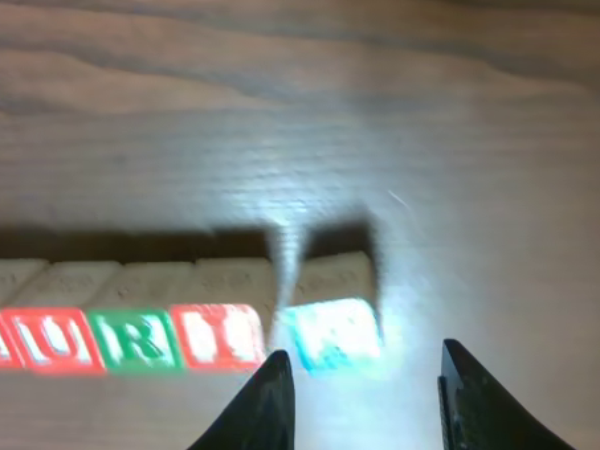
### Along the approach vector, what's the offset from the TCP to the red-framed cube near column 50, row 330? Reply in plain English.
The red-framed cube near column 50, row 330 lies ahead of the gripper tips, along the gripper axis, by 50 millimeters.

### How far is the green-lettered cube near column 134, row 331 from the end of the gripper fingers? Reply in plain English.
The separation between the fingertips and the green-lettered cube near column 134, row 331 measures 97 millimeters.

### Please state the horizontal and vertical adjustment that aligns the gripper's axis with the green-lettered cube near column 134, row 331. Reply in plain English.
The sideways and vertical offset from the gripper's axis to the green-lettered cube near column 134, row 331 is 79 millimeters left and 28 millimeters down.

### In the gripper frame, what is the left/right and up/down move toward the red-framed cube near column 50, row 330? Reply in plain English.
To line the gripper up with the red-framed cube near column 50, row 330 in its own frame, it should move 109 millimeters left and 27 millimeters down.

